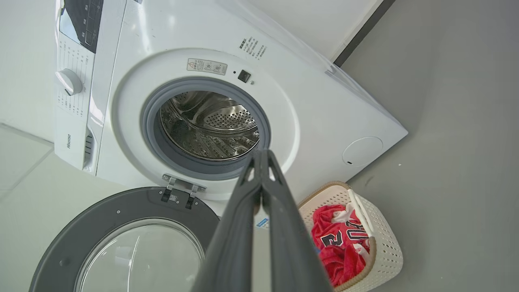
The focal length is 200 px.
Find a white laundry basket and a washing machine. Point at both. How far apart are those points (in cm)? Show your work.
White laundry basket: pixel (335, 194), depth ≈ 56.5 cm
Washing machine: pixel (193, 87), depth ≈ 45.1 cm
Offset in the image plane ≈ 45.3 cm
Depth offset = 56.5 - 45.1 = 11.4 cm
Total distance = √(offset in the image plane² + depth offset²) = √(45.3² + 11.4²) = 46.7 cm
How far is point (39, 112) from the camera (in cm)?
112.2
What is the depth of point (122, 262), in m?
0.479
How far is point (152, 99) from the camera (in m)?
0.460
